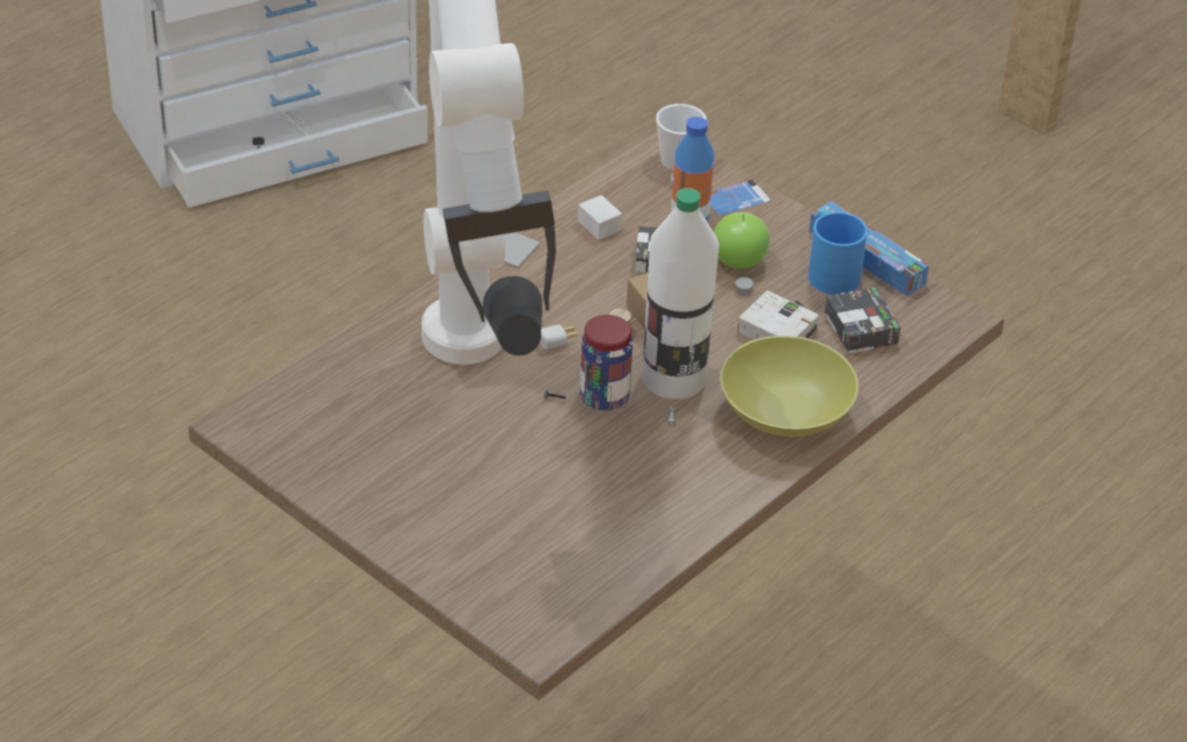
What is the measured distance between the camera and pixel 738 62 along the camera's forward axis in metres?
5.589

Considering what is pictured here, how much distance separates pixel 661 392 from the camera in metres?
3.376

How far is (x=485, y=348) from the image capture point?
3401 mm

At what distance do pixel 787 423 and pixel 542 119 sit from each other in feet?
7.155

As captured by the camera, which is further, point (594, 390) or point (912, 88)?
point (912, 88)

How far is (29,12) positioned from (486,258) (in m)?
2.660

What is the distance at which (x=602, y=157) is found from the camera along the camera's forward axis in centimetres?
531.4

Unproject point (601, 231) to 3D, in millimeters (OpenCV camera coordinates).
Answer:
(11, -200, 3614)

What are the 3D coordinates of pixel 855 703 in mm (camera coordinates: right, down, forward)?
(438, 556, 4222)

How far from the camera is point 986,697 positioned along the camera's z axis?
166.97 inches

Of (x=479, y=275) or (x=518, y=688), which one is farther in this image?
(x=518, y=688)

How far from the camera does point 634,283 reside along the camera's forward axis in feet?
11.404

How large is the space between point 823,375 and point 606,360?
0.311 m

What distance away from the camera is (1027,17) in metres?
5.298

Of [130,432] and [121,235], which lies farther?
[121,235]

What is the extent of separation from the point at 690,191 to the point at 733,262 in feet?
1.178

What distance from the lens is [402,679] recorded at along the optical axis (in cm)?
422.5
